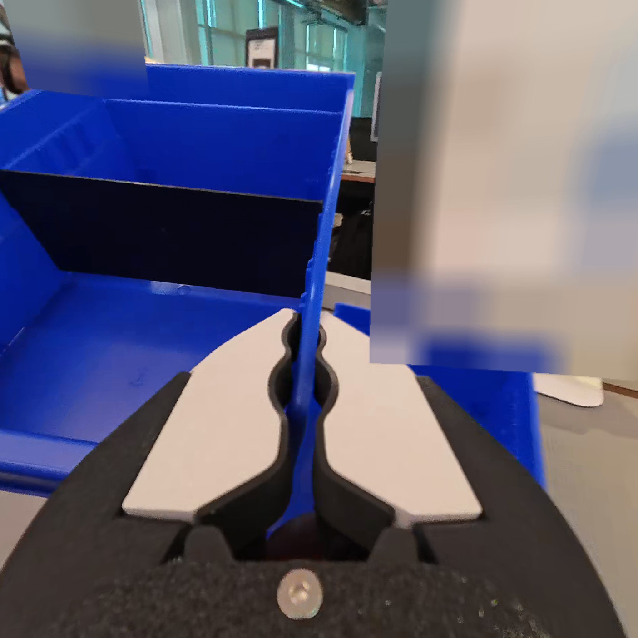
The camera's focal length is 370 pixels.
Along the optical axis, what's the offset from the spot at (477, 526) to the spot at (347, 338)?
The spot at (347, 338) is 48 mm farther back.
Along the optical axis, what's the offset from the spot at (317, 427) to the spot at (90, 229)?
The spot at (90, 229) is 148 mm farther back.
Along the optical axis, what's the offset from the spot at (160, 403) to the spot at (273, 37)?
The spot at (273, 37) is 950 mm farther back.
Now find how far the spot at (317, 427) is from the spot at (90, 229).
approx 220 mm
